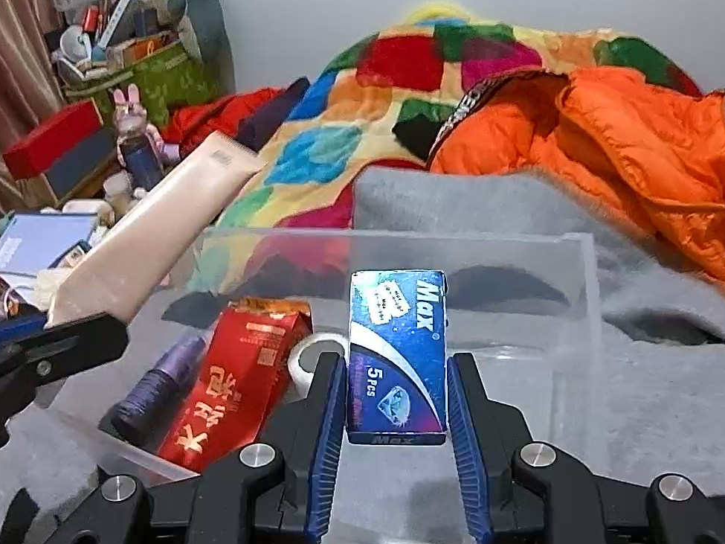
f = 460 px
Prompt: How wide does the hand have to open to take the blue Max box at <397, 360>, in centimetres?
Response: I'd estimate 2.6 cm.

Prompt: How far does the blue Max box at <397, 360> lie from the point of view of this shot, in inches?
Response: 4.7 in or so.

